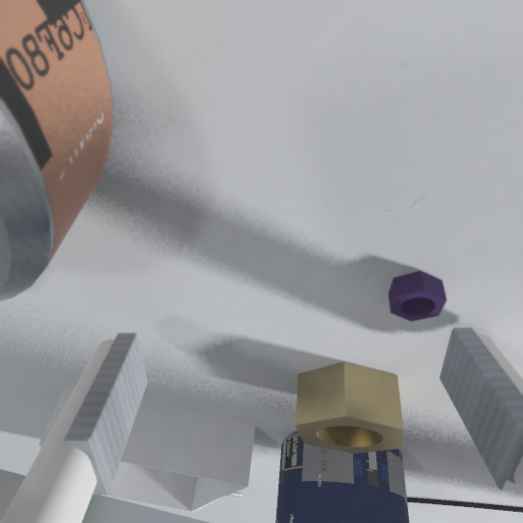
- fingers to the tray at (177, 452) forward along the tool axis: 1.3 inches
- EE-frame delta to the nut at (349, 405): right 0.8 inches / down 1.0 inches / forward 0.1 inches
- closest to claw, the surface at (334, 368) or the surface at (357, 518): the surface at (334, 368)
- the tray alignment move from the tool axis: left 2.0 inches / down 3.7 inches
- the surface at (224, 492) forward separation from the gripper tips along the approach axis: 1.7 inches
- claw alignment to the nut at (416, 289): right 1.2 inches / up 1.2 inches
